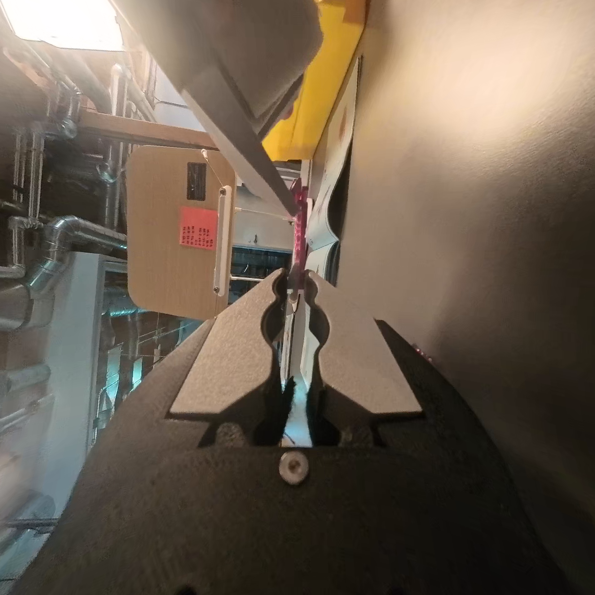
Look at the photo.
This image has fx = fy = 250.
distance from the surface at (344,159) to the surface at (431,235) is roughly 18cm
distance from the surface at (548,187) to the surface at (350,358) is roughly 8cm
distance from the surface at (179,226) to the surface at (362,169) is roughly 42cm
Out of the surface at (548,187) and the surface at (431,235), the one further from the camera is the surface at (431,235).
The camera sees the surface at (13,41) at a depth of 198cm.
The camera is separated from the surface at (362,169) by 22cm.
